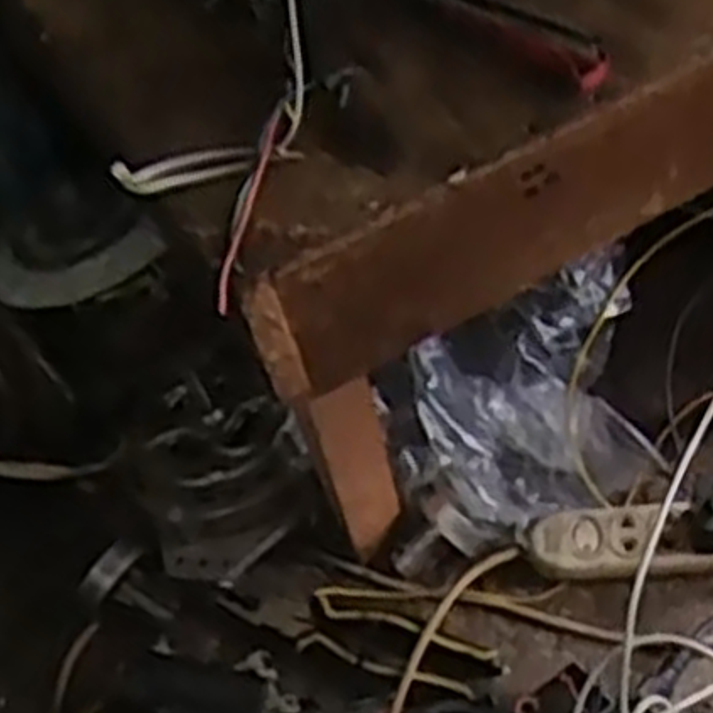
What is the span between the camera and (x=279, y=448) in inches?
32.60

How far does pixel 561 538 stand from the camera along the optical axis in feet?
2.671

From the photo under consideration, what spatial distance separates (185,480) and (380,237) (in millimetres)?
281

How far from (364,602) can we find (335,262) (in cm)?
30.6

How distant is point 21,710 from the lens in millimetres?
828

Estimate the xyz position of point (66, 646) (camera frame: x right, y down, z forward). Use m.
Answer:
(-0.188, 0.191, 0.838)

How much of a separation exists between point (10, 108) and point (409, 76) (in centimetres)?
45.9

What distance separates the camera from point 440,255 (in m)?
0.647

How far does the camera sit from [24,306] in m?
0.884

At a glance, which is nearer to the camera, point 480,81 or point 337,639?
point 480,81

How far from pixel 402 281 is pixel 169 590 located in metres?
0.317

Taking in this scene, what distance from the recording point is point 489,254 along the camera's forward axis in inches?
26.23

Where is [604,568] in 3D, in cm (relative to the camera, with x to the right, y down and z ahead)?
(16.3, 14.0, 81.0)

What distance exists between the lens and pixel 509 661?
80.5cm

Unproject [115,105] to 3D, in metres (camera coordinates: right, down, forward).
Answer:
(-0.124, -0.129, 0.699)

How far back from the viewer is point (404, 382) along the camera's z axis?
2.964 feet

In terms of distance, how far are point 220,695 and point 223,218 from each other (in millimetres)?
333

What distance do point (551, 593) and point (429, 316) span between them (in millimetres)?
245

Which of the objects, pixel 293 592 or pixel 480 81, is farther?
pixel 293 592

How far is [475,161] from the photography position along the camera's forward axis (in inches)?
24.53
